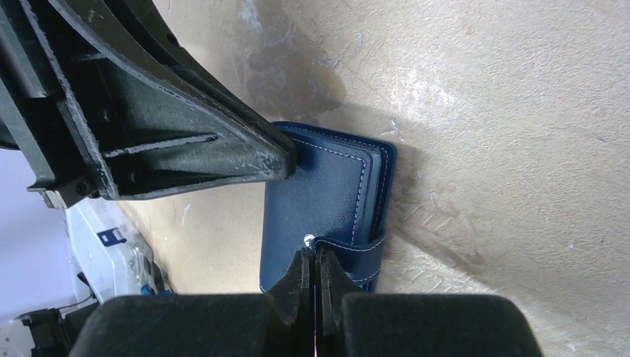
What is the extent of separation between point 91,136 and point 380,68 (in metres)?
0.130

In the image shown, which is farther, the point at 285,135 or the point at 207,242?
the point at 207,242

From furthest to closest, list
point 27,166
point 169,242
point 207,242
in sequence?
point 27,166, point 169,242, point 207,242

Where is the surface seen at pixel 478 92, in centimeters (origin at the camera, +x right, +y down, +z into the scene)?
(6.1, -3.5, 12.4)

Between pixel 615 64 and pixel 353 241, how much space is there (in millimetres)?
110

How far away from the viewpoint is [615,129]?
3.94 inches

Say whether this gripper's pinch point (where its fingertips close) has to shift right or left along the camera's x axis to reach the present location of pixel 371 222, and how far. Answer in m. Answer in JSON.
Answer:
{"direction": "right", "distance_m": 0.025}

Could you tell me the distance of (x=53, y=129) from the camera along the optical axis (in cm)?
13.3

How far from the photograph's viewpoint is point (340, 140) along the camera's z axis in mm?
150

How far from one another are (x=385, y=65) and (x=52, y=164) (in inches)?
5.89

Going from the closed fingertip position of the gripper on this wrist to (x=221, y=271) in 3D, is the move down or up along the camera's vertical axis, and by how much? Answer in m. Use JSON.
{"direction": "down", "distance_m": 0.045}

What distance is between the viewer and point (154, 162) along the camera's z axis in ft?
0.504

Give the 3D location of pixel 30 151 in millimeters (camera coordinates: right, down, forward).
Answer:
(-119, -13, 131)

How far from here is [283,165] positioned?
0.145 metres

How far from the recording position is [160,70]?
0.132 meters

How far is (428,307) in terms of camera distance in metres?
0.034

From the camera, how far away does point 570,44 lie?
10.3 centimetres

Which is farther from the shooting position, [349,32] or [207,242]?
[207,242]

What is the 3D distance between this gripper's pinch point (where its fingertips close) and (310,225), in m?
0.020

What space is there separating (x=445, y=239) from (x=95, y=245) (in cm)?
44.4

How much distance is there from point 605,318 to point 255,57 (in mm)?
211

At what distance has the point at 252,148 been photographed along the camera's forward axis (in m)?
0.143

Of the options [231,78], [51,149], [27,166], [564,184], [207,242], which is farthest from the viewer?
[27,166]

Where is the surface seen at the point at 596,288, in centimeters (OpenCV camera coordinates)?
(9.6, 3.7, 11.1)

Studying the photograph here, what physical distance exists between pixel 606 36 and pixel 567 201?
5.3cm

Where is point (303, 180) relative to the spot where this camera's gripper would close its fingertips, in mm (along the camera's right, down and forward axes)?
(-6, -37, 10)

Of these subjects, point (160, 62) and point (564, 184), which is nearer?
point (564, 184)
